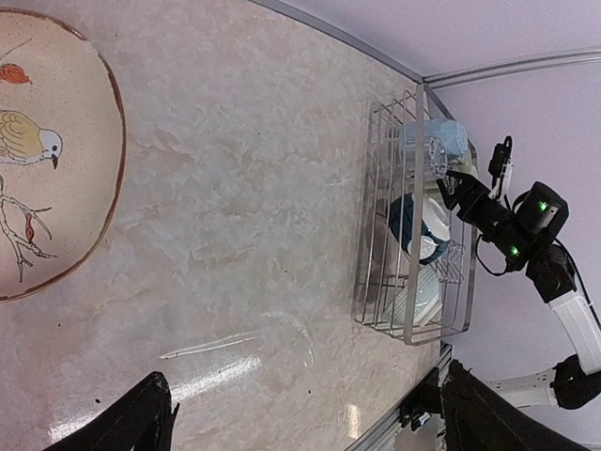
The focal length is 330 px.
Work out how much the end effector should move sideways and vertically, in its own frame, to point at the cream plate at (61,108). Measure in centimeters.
16.9 cm to the left / 8.2 cm up

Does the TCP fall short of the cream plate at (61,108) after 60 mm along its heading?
yep

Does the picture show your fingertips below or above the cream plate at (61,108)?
below

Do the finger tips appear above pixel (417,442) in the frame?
yep

